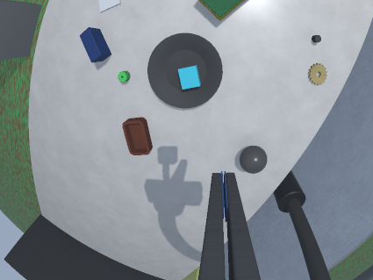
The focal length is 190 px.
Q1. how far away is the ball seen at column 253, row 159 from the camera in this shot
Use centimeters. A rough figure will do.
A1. 39 cm

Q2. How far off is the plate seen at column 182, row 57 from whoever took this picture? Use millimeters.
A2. 376 mm

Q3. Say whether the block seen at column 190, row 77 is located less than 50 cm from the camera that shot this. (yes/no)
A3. yes

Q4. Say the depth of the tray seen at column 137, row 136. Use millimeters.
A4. 477 mm

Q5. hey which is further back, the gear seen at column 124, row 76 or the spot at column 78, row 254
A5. the spot at column 78, row 254

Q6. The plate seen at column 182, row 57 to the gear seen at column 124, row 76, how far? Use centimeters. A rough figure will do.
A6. 14 cm

